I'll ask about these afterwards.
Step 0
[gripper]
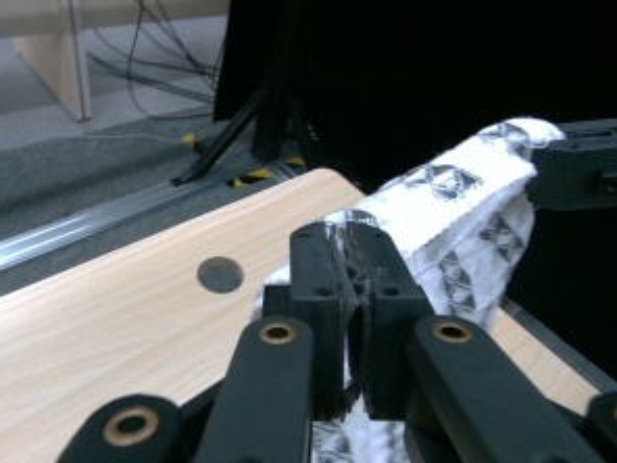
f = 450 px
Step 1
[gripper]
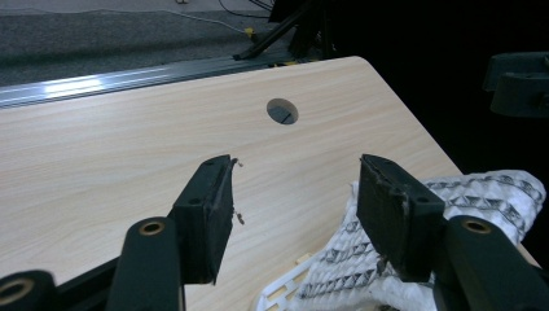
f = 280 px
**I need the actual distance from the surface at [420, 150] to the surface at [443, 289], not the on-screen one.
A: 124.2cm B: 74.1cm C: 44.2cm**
C

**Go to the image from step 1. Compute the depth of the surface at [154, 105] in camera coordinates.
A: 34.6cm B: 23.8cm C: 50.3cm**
A

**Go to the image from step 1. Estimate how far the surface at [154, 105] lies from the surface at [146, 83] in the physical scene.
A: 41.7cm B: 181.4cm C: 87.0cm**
C

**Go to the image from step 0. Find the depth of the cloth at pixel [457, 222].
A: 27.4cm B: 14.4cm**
B

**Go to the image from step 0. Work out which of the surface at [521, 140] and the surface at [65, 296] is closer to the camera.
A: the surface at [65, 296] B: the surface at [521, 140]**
B

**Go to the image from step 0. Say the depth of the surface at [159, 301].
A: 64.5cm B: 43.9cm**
B

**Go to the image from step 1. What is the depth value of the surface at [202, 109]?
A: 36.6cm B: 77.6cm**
A

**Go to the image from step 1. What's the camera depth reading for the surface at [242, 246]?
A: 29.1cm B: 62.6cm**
A

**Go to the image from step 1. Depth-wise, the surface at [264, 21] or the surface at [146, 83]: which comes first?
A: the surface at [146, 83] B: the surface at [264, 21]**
A

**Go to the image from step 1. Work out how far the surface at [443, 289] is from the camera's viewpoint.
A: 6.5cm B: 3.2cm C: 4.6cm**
A

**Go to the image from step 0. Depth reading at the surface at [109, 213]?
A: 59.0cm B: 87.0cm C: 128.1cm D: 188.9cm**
C

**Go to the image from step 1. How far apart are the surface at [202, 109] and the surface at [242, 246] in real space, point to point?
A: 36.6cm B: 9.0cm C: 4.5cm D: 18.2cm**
D

